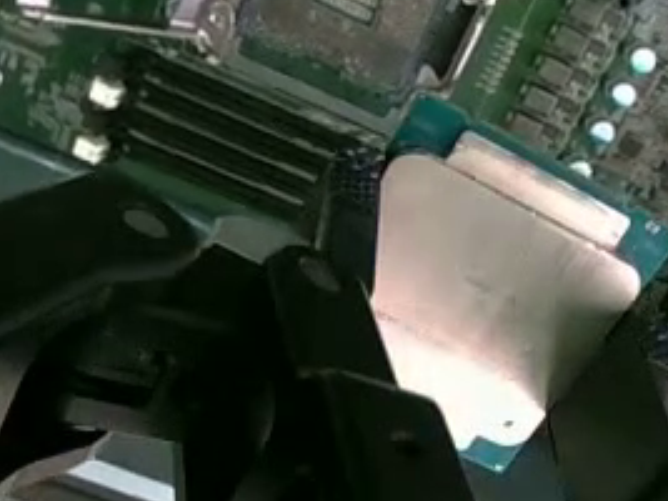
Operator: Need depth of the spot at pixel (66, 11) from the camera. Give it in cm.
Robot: Close to 33.3 centimeters.
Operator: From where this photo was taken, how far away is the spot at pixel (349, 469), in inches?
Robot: Approximately 3.2 inches.
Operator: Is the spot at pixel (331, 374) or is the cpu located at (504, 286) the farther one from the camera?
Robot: The cpu located at (504, 286) is more distant.
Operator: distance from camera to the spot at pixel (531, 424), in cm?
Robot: The spot at pixel (531, 424) sits about 15.6 centimeters away.
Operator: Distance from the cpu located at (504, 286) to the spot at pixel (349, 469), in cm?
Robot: Around 7.1 centimeters.
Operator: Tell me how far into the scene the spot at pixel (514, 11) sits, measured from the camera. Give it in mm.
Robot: About 317 millimeters from the camera.
